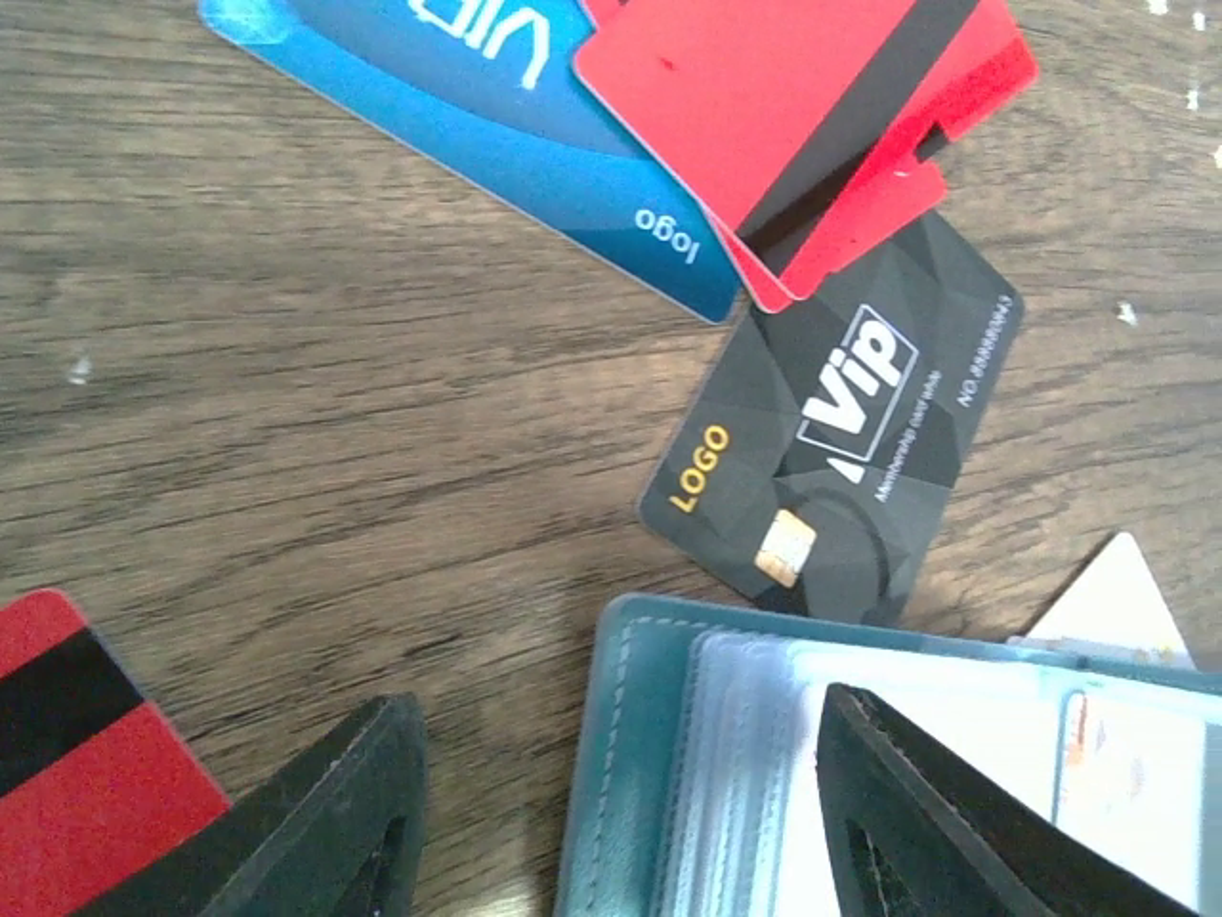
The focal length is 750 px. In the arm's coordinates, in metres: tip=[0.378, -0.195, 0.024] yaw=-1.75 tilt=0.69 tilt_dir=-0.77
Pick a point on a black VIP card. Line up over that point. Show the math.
Black VIP card: at (808, 472)
Going straight down, the gripper lands at: (583, 717)
Gap right in the picture: about 0.041 m
Gap up in the picture: about 0.037 m
Picture right, in the arm's axes = (cos(yaw), sin(yaw)) = (cos(-1.75), sin(-1.75)) = (-0.178, -0.984)
Picture up, in the arm's axes = (-sin(yaw), cos(yaw)) = (0.984, -0.178)
Move = gap right * picture right + gap up * picture up = 0.041 * (-0.178, -0.984) + 0.037 * (0.984, -0.178) = (0.029, -0.047) m
Goal = tip + move = (0.378, -0.195) + (0.029, -0.047) = (0.407, -0.242) m
Length of the move = sqrt(0.029^2 + (-0.047)^2) = 0.055 m
Lined up to begin with (within 0.02 m)? 0.055 >= 0.02, so no
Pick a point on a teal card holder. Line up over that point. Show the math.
Teal card holder: at (625, 774)
Going straight down, the gripper lands at: (583, 717)
Gap right in the picture: about 0.007 m
Gap up in the picture: about -0.008 m
Picture right, in the arm's axes = (cos(yaw), sin(yaw)) = (cos(-1.75), sin(-1.75)) = (-0.178, -0.984)
Picture up, in the arm's axes = (-sin(yaw), cos(yaw)) = (0.984, -0.178)
Move = gap right * picture right + gap up * picture up = 0.007 * (-0.178, -0.984) + (-0.008) * (0.984, -0.178) = (-0.009, -0.005) m
Goal = tip + move = (0.378, -0.195) + (-0.009, -0.005) = (0.369, -0.200) m
Length of the move = sqrt((-0.009)^2 + (-0.005)^2) = 0.010 m
Lined up to begin with (within 0.02 m)? 0.010 < 0.02, so yes
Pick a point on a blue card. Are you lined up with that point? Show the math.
Blue card: at (468, 81)
Going straight down, the gripper lands at: (583, 717)
Gap right in the picture: about -0.019 m
Gap up in the picture: about 0.093 m
Picture right, in the arm's axes = (cos(yaw), sin(yaw)) = (cos(-1.75), sin(-1.75)) = (-0.178, -0.984)
Picture up, in the arm's axes = (-sin(yaw), cos(yaw)) = (0.984, -0.178)
Move = gap right * picture right + gap up * picture up = -0.019 * (-0.178, -0.984) + 0.093 * (0.984, -0.178) = (0.095, 0.002) m
Goal = tip + move = (0.378, -0.195) + (0.095, 0.002) = (0.473, -0.193) m
Length of the move = sqrt(0.095^2 + 0.002^2) = 0.095 m
Lined up (within 0.02 m)? 0.095 >= 0.02, so no
